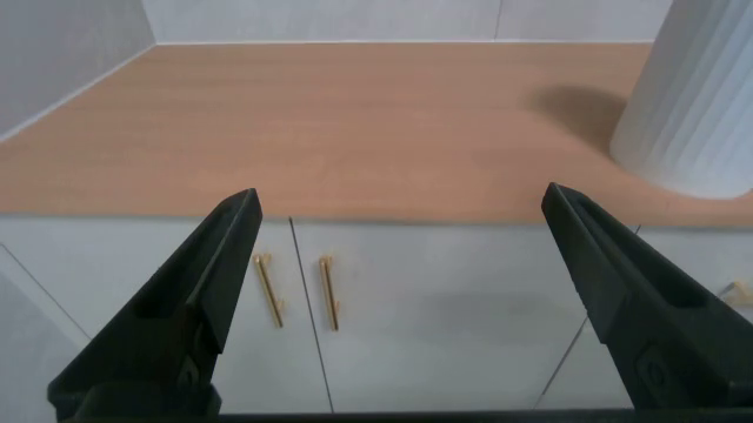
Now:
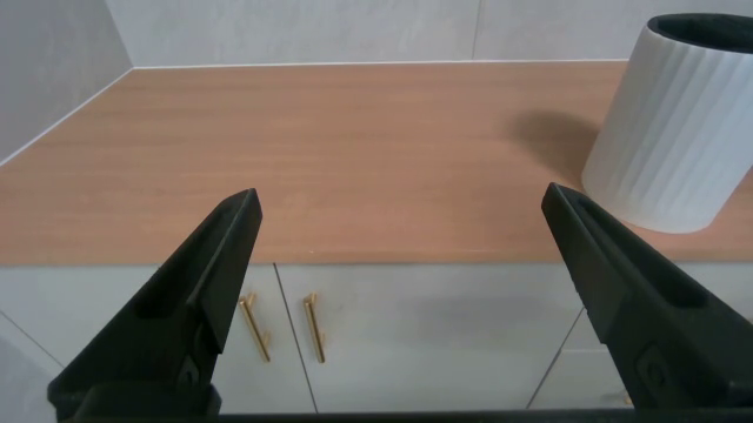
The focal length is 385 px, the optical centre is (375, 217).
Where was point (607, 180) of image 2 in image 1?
[638, 144]
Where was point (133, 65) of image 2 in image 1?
[157, 41]
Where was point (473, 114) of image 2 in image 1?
[496, 88]
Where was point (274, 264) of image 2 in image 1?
[290, 221]
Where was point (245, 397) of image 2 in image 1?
[255, 370]
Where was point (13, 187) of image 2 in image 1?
[38, 144]
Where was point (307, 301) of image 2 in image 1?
[323, 261]
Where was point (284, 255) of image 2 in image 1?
[301, 209]
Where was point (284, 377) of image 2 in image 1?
[296, 350]
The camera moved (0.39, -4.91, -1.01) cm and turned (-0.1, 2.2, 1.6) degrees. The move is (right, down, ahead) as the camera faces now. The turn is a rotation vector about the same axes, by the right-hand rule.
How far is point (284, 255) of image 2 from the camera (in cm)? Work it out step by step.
Match in image 1: (301, 209)
Lens distortion: small
With the camera's turn undone = (301, 209) rotated by (0.1, -2.2, -1.6) degrees = (285, 211)
Parallax in y = 211 − 255 = -44 px
Pixels from centre = 211 − 217 = -6 px
Depth = (focal length × move down − pixels from centre × move ahead) / parallax = (385 × (-4.91) − (-6) × (-1.01)) / (-44) = (-1890.35 − 6.06) / (-44) = -1896.41 / (-44) = 43.1 cm
